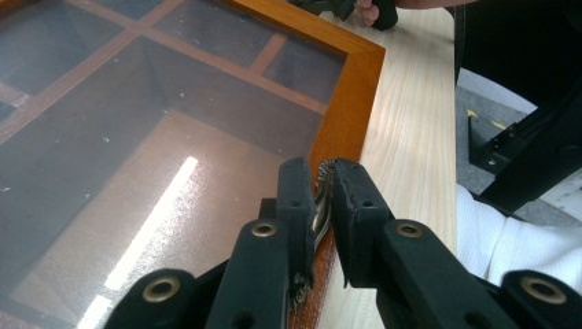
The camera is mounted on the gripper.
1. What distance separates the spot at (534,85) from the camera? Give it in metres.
about 1.218 m
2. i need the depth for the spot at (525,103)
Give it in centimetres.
about 160.6 cm
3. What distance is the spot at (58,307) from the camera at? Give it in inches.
about 4.1 in
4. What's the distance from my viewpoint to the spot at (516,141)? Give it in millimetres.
about 1269 mm
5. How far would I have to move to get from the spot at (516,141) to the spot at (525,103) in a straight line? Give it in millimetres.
about 511 mm
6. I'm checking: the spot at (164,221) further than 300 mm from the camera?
no
